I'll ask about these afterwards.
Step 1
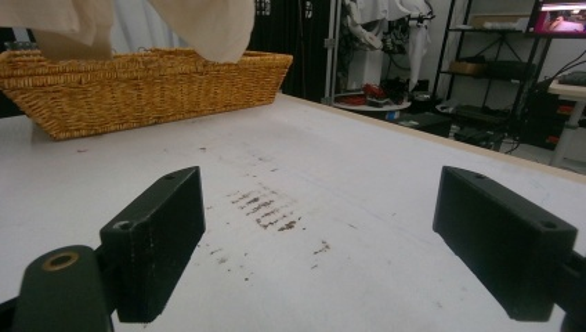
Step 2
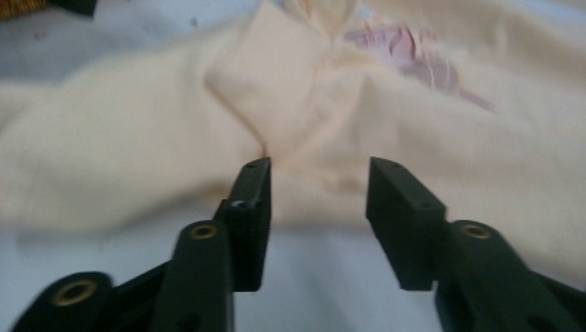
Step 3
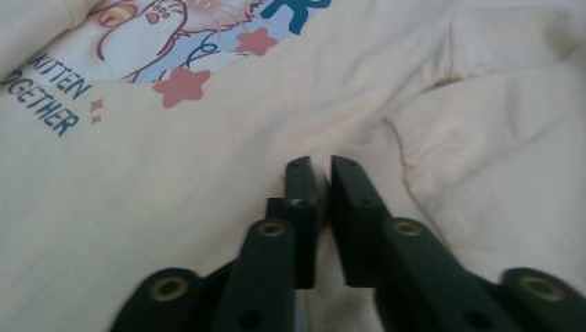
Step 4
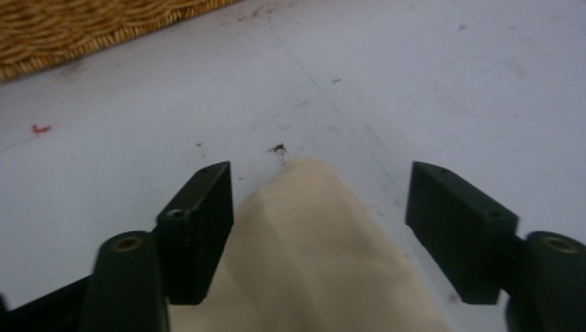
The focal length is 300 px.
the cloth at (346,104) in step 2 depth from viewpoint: 19.0 centimeters
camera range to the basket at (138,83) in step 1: 38.5 centimeters
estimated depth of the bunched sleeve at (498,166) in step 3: 10.3 centimeters
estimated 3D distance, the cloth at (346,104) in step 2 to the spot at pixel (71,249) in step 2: 16.8 centimeters
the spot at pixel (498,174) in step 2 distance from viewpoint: 15.8 centimeters
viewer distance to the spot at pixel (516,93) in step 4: 17.9 centimeters
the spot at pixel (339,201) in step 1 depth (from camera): 25.1 centimeters
